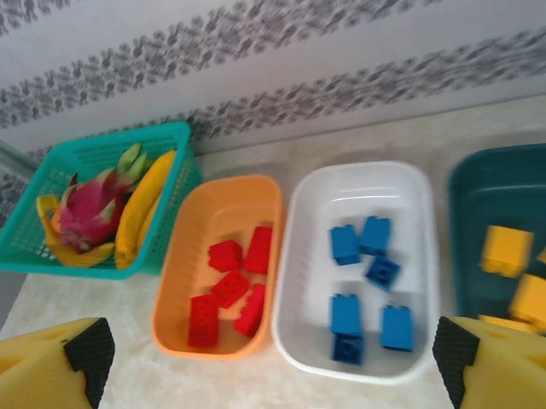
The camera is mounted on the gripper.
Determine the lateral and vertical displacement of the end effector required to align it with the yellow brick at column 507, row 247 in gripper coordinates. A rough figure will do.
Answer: Right 24cm and down 11cm.
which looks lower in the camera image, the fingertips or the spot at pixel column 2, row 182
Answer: The fingertips.
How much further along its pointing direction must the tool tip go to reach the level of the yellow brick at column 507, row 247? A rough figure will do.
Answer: About 22cm.
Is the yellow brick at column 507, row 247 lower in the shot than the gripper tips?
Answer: No.
